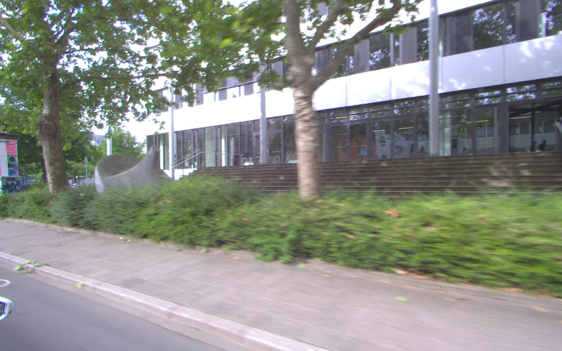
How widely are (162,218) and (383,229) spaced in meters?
4.47

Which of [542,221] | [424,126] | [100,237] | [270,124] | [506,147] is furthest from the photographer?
[424,126]

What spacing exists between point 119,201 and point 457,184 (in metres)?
9.70

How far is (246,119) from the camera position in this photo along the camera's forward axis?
21.9 meters

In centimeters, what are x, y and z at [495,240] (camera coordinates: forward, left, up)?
(375, -265, -77)

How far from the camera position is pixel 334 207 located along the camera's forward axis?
5.17m

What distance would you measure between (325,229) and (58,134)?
10.7 metres

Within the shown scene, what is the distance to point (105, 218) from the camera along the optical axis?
794 centimetres

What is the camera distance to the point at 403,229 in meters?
4.46

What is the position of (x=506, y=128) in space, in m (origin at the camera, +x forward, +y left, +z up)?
(14.01, -10.34, 2.07)

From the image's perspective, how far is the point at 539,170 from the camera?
9247 mm

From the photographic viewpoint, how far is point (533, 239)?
3.75 meters

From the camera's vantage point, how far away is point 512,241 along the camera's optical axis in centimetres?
355

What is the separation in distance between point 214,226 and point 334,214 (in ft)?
7.99

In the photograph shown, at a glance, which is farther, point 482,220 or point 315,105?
point 315,105

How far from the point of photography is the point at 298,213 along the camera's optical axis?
5.36m

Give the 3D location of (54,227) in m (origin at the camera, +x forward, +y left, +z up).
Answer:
(9.41, 6.86, -1.51)

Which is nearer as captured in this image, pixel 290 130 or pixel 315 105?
pixel 315 105

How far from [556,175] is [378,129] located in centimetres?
2036

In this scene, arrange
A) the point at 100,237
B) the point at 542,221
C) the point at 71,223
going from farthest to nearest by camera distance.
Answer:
the point at 71,223
the point at 100,237
the point at 542,221

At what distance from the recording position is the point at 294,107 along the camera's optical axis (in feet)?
17.7

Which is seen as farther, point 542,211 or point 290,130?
point 290,130

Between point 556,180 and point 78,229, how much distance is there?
44.4 feet
